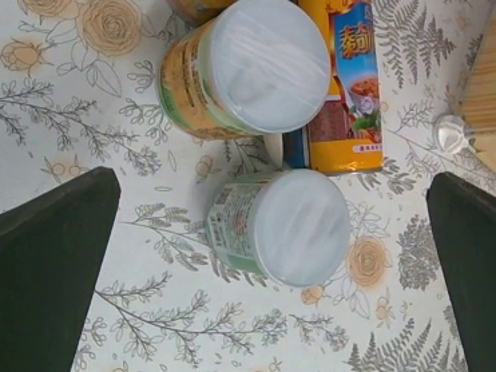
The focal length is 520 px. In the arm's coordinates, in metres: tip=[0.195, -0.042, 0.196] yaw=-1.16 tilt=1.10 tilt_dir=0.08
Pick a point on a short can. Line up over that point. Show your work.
Short can: pixel (278, 226)
Going straight down, the gripper lands at: (98, 185)
Offset right in the image ≈ 0.082 m
Offset up in the image ≈ -0.023 m
Image right, in the arm's axes = (cos(yaw), sin(yaw)) = (cos(-1.16), sin(-1.16)) = (0.399, -0.917)
Image up, in the arm's axes = (-sin(yaw), cos(yaw)) = (0.917, 0.399)
Move = offset right * image right + offset up * image up = 0.082 * (0.399, -0.917) + (-0.023) * (0.917, 0.399) = (0.012, -0.084) m
Goal = tip + move = (0.195, -0.042) + (0.012, -0.084) = (0.207, -0.126) m
Distance to move = sqrt(0.012^2 + (-0.084)^2) = 0.085 m
Lined up already (within 0.02 m)? 0.085 >= 0.02, so no
